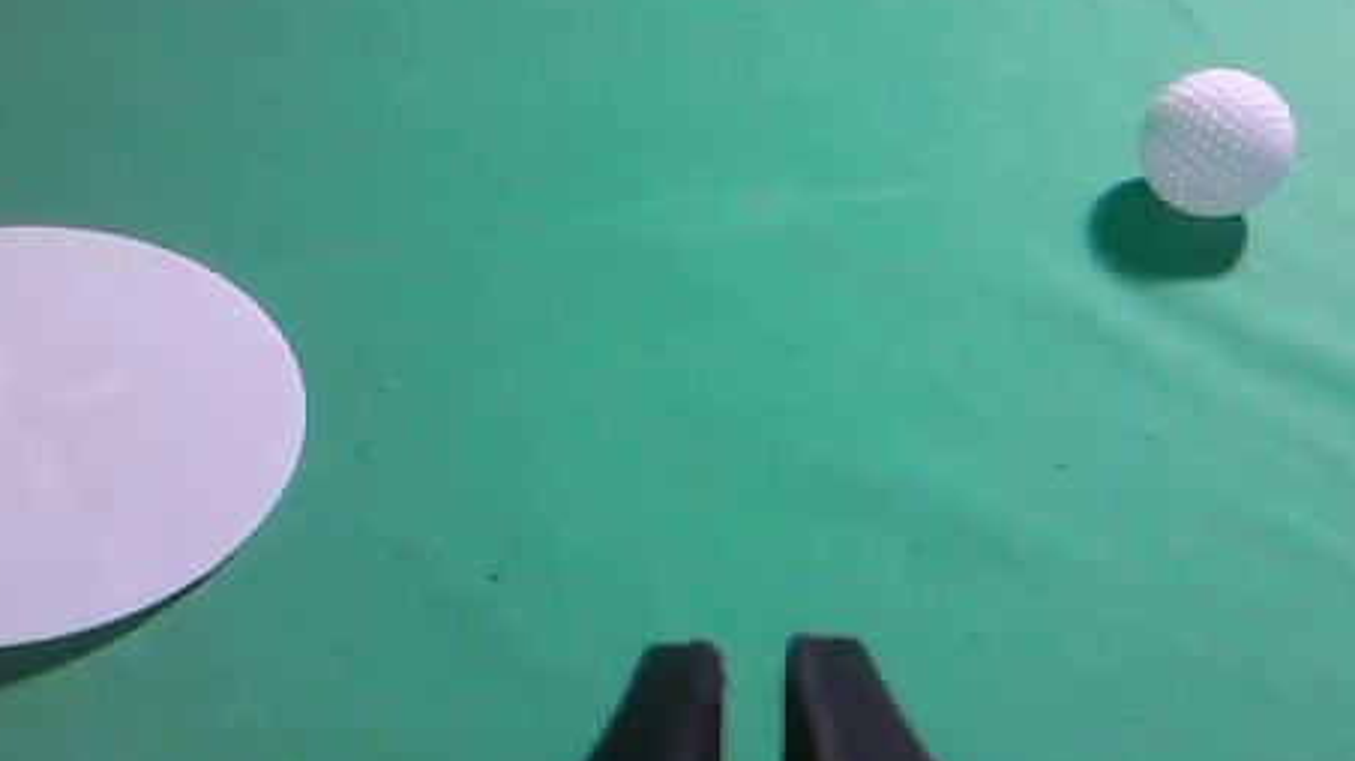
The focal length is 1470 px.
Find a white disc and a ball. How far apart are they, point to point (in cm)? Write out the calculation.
White disc: pixel (40, 423), depth: about 31.6 cm
Ball: pixel (1221, 130), depth: about 38.3 cm
Difference across the image: about 28.3 cm
Depth difference = 38.3 - 31.6 = 6.7 cm
Distance = sqrt(difference across the image^2 + depth difference^2) = sqrt(28.3^2 + 6.7^2) = 29.1 cm
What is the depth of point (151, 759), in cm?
27.2
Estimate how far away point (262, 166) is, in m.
0.394
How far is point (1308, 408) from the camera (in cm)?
36.1
